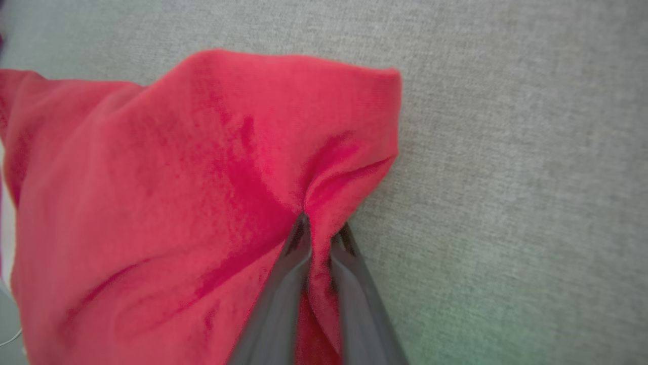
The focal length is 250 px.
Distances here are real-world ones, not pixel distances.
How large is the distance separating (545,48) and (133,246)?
0.571 feet

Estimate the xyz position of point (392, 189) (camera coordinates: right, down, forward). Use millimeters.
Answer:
(25, 3, 90)

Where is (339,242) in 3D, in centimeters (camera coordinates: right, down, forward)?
(0.5, 2.0, 8.1)

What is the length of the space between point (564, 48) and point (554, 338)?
0.10 metres

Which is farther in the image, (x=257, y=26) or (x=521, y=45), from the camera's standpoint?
(x=257, y=26)

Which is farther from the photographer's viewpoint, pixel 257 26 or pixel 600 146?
pixel 257 26

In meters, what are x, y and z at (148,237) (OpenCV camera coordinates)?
(-0.070, 0.022, 0.099)

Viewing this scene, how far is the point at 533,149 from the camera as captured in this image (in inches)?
3.18

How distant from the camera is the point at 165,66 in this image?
12.9 cm

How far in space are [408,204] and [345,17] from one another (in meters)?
0.09

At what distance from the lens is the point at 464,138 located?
8.6 centimetres

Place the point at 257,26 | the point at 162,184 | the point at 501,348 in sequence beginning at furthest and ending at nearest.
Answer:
the point at 257,26
the point at 162,184
the point at 501,348

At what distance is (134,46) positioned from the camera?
139 millimetres

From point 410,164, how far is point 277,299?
0.203 ft

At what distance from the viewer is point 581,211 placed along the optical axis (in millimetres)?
74

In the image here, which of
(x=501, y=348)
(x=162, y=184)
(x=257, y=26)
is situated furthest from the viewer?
(x=257, y=26)

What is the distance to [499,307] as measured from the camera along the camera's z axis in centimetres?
7.6

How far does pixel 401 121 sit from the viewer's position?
93 millimetres

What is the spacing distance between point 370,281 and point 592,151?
0.08 meters

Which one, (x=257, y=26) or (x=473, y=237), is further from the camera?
(x=257, y=26)

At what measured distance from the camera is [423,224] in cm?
8.5

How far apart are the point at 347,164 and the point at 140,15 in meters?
0.16

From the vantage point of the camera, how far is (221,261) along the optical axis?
0.319 ft
